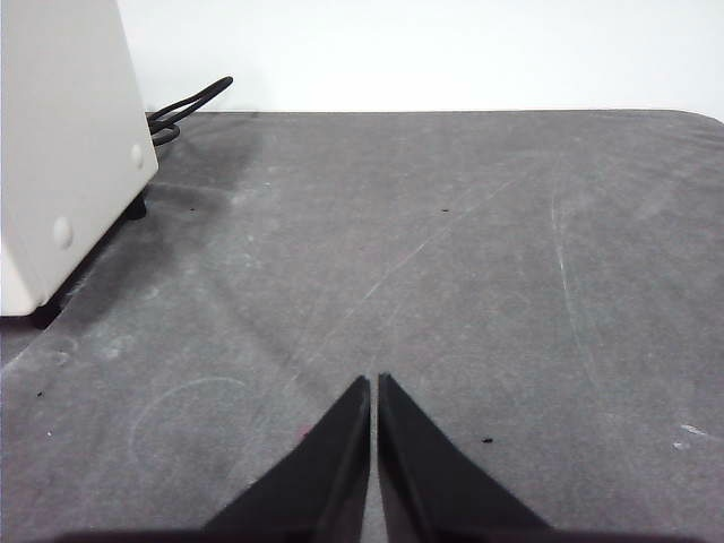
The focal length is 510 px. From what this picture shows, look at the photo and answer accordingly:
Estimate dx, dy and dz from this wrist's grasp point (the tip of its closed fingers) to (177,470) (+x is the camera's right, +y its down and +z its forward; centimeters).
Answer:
(-9.0, 6.3, 11.3)

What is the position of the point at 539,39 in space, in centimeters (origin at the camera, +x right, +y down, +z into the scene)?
(20.5, -28.2, 62.6)

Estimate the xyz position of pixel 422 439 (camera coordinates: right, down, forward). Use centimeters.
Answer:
(0.9, 2.9, 8.9)

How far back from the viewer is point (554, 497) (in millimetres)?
225

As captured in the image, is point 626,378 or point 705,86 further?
point 705,86

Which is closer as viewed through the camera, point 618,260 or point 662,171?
point 618,260

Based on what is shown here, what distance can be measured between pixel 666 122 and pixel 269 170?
50.0 cm

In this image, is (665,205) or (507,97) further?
(507,97)

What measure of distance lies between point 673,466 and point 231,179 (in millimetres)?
430

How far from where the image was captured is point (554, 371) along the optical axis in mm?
287

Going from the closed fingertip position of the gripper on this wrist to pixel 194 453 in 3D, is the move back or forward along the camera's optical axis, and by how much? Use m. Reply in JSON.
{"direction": "forward", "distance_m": 0.121}

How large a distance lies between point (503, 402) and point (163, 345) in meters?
0.199

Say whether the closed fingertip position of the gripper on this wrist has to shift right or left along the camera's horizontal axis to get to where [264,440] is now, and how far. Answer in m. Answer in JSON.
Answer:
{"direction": "left", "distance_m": 0.053}

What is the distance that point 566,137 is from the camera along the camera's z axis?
0.604m

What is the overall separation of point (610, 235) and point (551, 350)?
0.516 feet

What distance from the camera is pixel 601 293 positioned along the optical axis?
348 mm

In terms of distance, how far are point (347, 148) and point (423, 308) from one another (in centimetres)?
29.7

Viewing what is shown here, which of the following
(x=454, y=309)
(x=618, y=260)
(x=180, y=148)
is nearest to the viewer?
(x=454, y=309)

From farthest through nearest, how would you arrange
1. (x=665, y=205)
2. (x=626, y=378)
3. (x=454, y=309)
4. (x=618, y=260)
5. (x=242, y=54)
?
(x=242, y=54) → (x=665, y=205) → (x=618, y=260) → (x=454, y=309) → (x=626, y=378)

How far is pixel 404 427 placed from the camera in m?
0.093

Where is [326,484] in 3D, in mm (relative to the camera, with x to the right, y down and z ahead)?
(-7, 32, 76)

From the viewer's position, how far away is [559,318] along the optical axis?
0.326 meters

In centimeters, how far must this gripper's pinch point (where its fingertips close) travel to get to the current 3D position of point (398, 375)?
16.6

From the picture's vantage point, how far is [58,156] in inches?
12.11

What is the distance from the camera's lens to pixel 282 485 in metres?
0.075

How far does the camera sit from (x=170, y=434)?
0.829 ft

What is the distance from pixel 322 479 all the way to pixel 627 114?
28.50 inches
